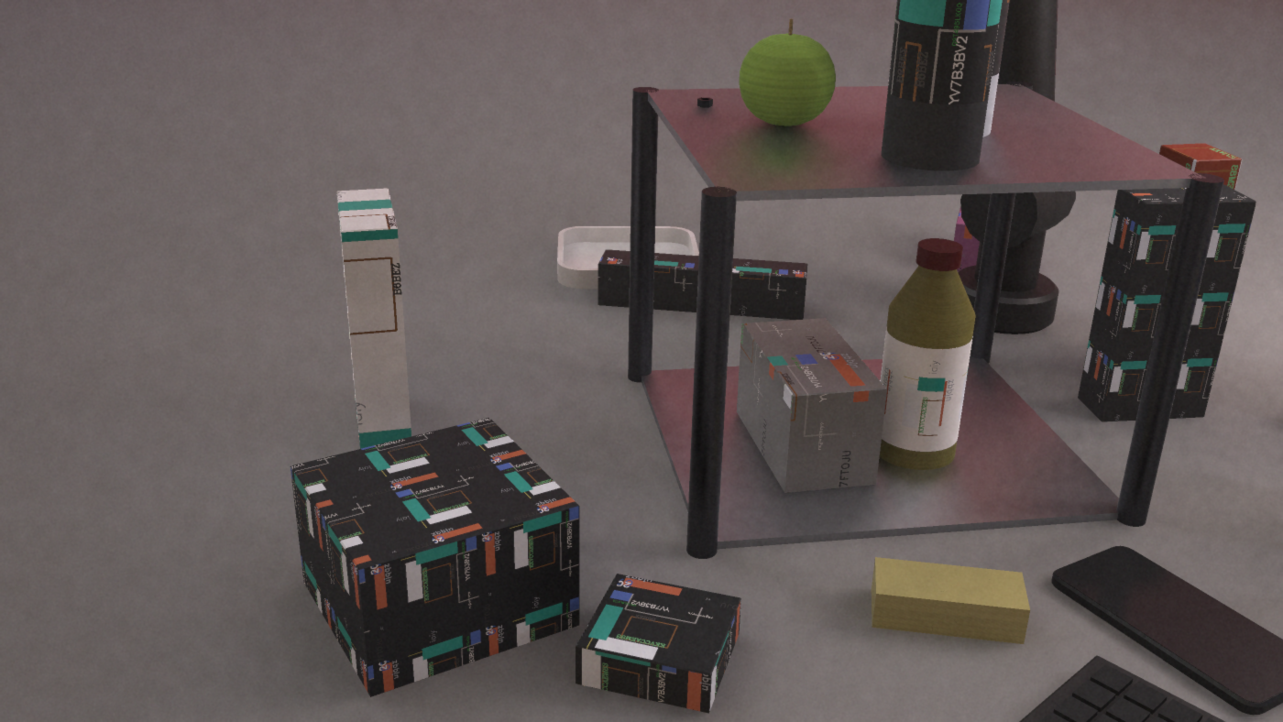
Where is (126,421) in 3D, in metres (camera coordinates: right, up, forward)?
(-0.392, -0.046, 0.929)

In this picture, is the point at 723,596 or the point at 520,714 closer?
the point at 520,714

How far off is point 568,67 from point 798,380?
1.436 meters

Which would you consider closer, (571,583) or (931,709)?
(931,709)

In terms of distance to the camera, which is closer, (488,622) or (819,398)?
(488,622)

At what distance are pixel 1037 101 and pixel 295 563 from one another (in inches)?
24.38

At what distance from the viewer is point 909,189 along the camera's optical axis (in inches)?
27.65

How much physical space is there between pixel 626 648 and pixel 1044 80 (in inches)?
25.90

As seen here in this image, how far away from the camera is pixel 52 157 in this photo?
1.571 metres

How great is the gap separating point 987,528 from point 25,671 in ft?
1.935

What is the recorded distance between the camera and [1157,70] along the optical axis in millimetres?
2225

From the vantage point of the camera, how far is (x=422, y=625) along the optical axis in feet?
2.140

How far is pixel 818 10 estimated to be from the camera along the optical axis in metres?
2.761

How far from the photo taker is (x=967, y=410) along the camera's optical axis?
961mm

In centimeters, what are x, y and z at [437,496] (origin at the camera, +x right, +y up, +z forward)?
(-11.4, -7.6, 68.2)

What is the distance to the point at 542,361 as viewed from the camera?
104.1 centimetres

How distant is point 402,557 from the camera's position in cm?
62.9
